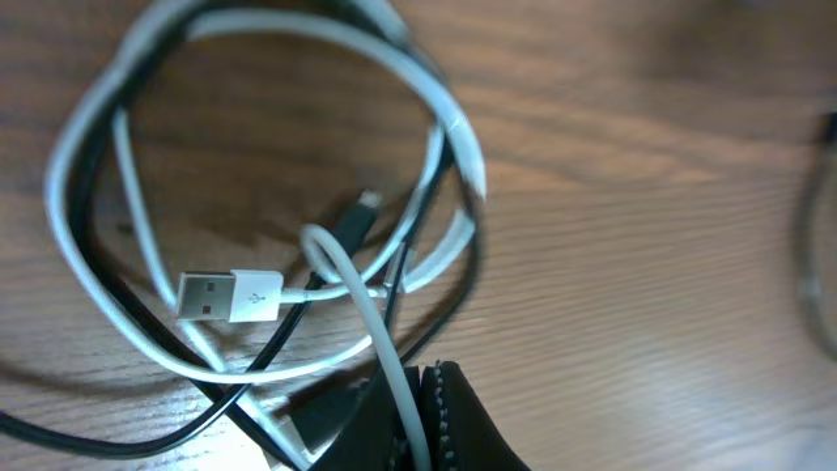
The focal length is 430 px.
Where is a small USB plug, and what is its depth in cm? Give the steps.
Position in the image: (237, 296)
Endpoints: (230, 272), (230, 321)
Apparent size = 321 - 272 = 49 px
Physical size: about 1.5 cm
Distance from the camera = focal length * physical size / apparent size = 430 * 1.5 / 49 = 13.2 cm
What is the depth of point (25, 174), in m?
0.117
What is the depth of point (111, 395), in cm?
12.8
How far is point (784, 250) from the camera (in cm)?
26.3
